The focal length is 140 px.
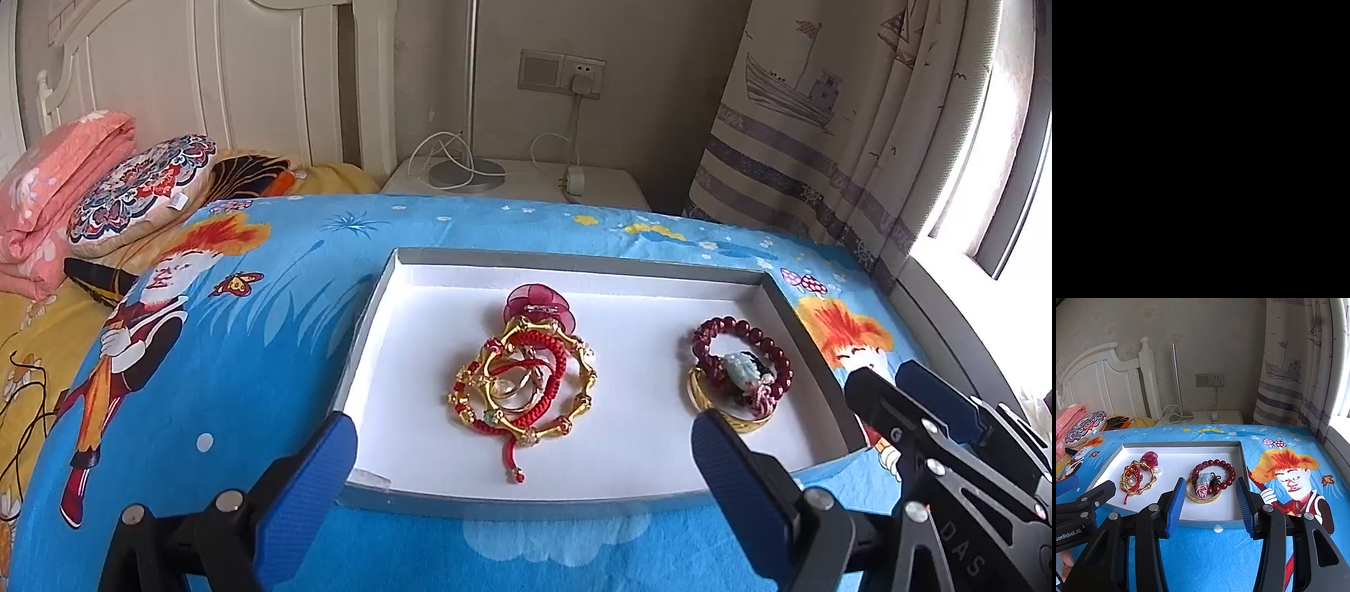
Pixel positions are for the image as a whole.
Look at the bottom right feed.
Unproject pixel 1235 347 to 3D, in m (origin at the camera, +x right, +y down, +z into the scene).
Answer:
(0.184, -0.579, 0.656)

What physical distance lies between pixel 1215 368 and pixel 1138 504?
2.653ft

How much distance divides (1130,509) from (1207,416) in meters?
0.704

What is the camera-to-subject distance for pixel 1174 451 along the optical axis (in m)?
0.309

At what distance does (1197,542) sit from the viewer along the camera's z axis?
15.3cm

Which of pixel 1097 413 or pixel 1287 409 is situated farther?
pixel 1097 413

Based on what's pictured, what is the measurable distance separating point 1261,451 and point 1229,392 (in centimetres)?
63.7

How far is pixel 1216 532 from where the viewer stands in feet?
0.536

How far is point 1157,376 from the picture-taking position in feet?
2.670

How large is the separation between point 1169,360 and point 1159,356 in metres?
0.076

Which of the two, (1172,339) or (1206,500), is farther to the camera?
(1172,339)

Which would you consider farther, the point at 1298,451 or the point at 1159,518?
the point at 1298,451

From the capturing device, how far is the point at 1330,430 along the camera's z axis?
24.7cm

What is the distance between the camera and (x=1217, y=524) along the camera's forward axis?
0.508ft

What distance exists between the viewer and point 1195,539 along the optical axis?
158mm

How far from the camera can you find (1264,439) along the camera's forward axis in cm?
33.2

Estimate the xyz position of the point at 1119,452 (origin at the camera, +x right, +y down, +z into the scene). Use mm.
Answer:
(-212, 19, 308)
